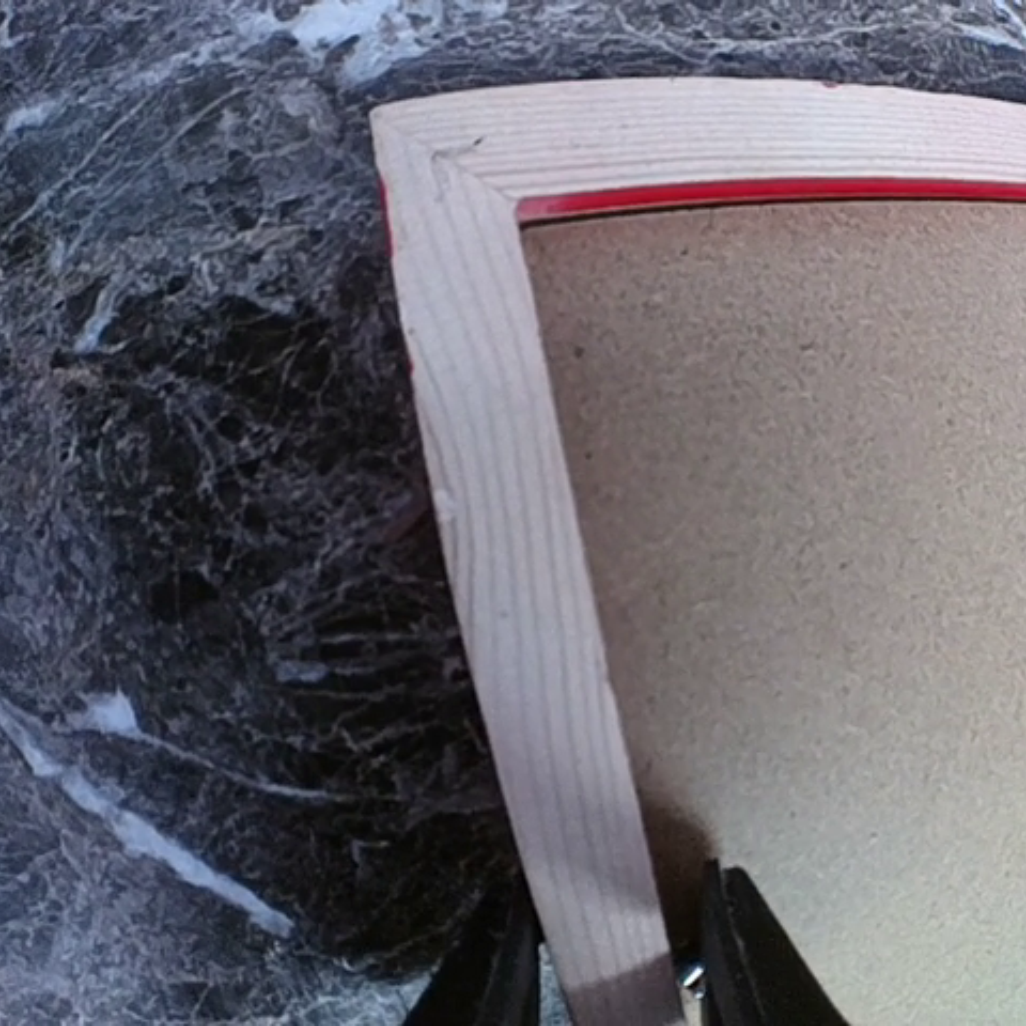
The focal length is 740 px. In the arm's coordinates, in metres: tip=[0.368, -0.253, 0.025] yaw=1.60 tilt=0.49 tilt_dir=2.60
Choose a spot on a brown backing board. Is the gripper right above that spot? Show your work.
Brown backing board: pixel (941, 475)
Where the gripper would land: (619, 904)
Offset right in the image ≈ 0.054 m
Offset up in the image ≈ 0.059 m
Image right, in the arm's axes = (cos(yaw), sin(yaw)) = (cos(1.60), sin(1.60)) = (-0.029, 1.000)
Image up, in the arm's axes = (-sin(yaw), cos(yaw)) = (-1.000, -0.029)
Move = offset right * image right + offset up * image up = 0.054 * (-0.029, 1.000) + 0.059 * (-1.000, -0.029) = (-0.061, 0.052) m
New position = tip + move = (0.368, -0.253) + (-0.061, 0.052) = (0.307, -0.201) m
Distance to move = sqrt((-0.061)^2 + 0.052^2) = 0.080 m
Lined up (within 0.02 m)? 0.080 >= 0.02, so no
